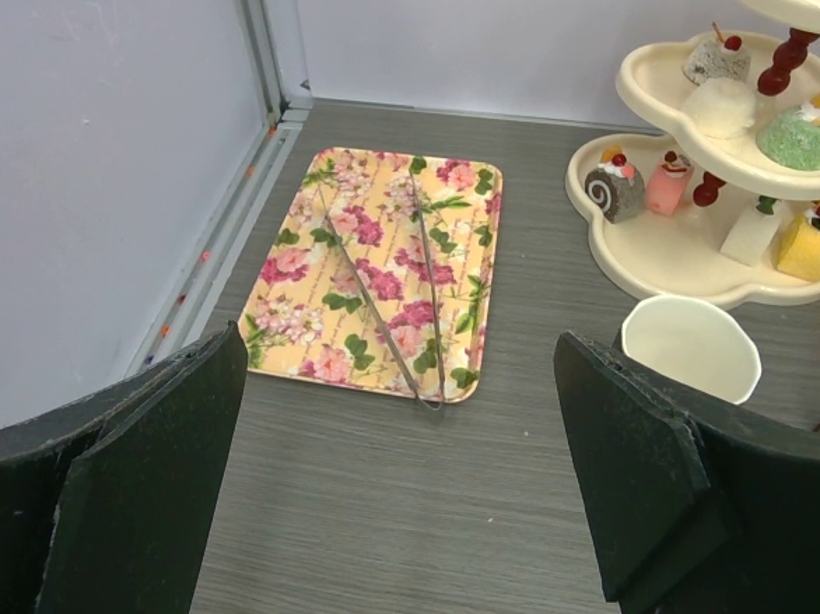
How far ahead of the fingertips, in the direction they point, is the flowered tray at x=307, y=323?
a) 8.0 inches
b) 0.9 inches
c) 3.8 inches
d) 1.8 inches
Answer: a
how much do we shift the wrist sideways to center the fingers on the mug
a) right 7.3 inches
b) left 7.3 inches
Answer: a
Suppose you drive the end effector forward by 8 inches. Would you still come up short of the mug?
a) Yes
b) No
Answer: b
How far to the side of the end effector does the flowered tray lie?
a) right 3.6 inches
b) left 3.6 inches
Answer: b
